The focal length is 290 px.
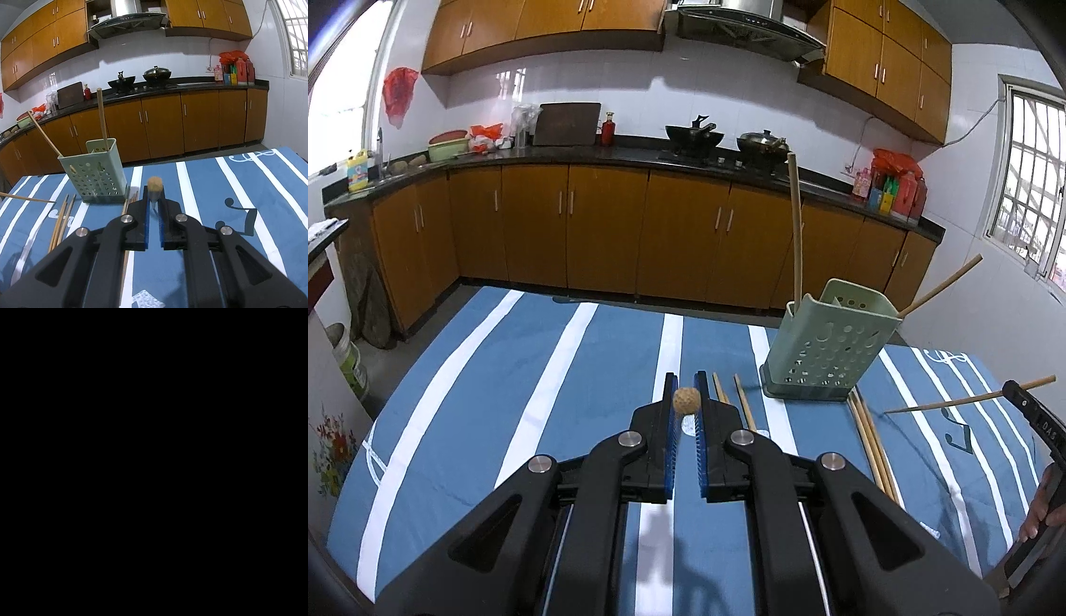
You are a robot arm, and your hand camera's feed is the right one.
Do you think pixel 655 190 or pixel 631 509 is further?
pixel 655 190

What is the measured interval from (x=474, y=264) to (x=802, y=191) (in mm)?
1858

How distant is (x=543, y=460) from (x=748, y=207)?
1.418 m

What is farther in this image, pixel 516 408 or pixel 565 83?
pixel 565 83

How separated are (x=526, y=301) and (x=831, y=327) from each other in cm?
42.4

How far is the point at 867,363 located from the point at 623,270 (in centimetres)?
132.8

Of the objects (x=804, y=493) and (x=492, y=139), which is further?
(x=492, y=139)

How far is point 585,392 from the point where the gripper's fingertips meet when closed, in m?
0.211

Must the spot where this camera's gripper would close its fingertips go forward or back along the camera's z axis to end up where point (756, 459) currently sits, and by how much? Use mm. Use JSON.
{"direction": "back", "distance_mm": 64}

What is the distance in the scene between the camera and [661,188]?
1267 millimetres

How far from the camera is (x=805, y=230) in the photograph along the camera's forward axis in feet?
4.621

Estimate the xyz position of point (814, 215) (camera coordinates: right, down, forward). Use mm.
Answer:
(670, -480, 1363)

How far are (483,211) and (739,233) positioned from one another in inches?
53.73

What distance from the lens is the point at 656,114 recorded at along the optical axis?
5.019 ft

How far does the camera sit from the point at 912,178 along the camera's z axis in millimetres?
1398

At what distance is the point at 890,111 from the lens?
1.222 metres

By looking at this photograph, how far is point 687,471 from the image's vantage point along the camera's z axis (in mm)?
244

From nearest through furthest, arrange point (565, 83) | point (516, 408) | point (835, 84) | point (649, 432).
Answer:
point (649, 432), point (516, 408), point (835, 84), point (565, 83)

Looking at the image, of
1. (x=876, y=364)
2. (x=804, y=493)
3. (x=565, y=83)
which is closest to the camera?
(x=804, y=493)

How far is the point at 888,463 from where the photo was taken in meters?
0.261

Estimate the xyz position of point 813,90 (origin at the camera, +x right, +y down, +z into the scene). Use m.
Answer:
(0.859, -1.463, 1.433)

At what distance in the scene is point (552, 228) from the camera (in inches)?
52.21

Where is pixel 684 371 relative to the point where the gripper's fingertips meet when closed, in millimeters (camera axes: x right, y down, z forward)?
(-2, 44, 228)

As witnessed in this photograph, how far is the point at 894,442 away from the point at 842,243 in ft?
4.643

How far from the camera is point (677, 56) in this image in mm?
1317

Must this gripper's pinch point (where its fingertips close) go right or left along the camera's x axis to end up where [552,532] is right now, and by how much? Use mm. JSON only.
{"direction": "left", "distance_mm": 31}

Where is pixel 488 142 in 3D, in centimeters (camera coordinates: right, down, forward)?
(-128.7, -107.4, 135.9)
